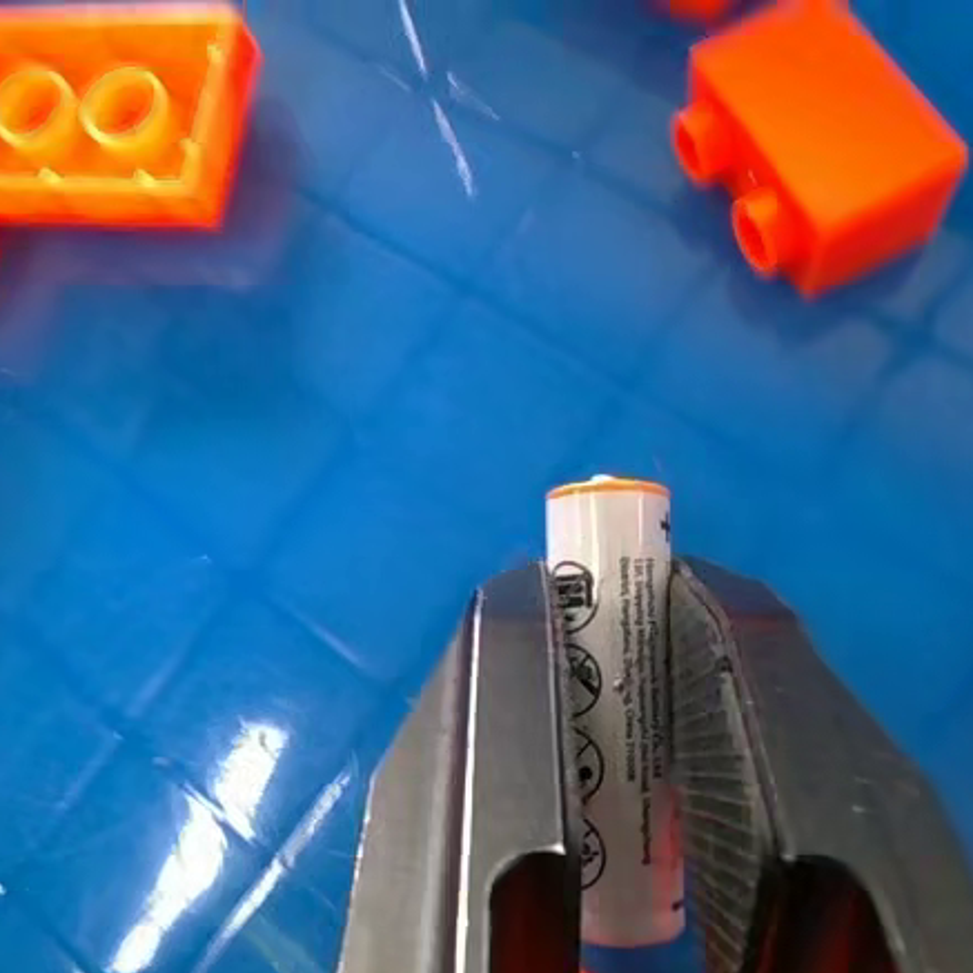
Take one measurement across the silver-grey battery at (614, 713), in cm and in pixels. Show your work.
Physical size ~ 5.0 cm
Edge pixels: (605, 475), (623, 944)
Size in pixels = sqrt((623 - 605)**2 + (944 - 475)**2) = 469 px
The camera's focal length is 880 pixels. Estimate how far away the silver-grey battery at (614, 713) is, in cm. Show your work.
Distance from the camera = focal length * physical size / size in pixels = 880 * 5.0 / 469 = 9.4 cm
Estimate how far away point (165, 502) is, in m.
0.134
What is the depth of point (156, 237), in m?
0.146
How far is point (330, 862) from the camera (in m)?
0.114
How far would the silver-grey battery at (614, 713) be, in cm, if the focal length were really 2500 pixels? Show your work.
Distance from the camera = focal length * physical size / size in pixels = 2500 * 5.0 / 469 = 26.7 cm
